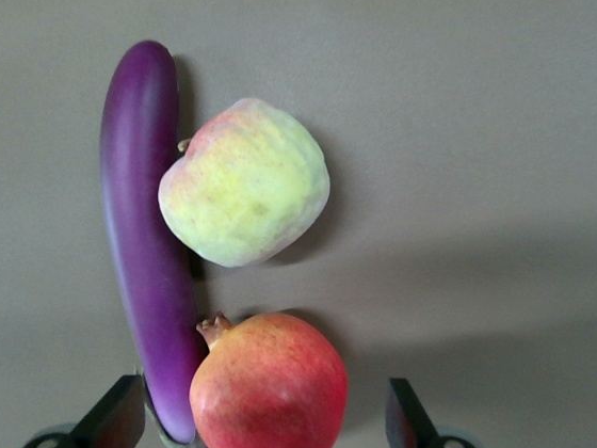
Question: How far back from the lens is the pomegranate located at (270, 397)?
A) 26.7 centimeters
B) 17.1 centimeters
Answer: B

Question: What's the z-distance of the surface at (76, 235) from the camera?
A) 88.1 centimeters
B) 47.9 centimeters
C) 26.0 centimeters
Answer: C

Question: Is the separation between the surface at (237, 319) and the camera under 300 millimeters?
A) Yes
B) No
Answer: A

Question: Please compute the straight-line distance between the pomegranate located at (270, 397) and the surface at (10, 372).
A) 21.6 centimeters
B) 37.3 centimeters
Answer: A

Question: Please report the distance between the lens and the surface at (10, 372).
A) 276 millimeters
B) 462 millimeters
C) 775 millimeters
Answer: A

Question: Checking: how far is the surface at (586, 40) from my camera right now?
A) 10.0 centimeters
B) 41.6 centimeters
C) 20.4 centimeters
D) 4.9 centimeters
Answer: C

